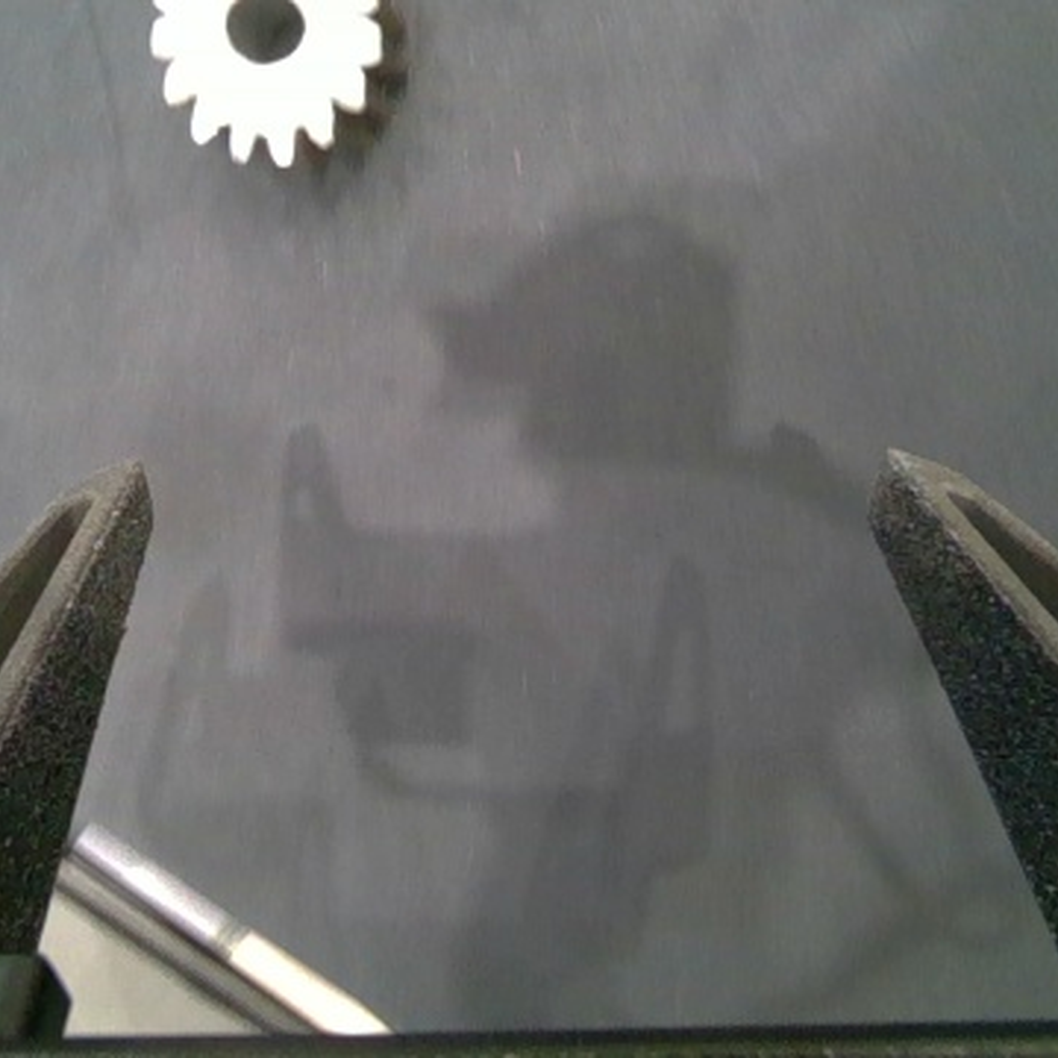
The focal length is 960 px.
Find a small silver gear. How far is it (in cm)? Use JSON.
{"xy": [274, 60], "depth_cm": 17.8}
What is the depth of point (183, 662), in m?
0.23
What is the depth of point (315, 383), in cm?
20.6
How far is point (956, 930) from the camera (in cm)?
20.9
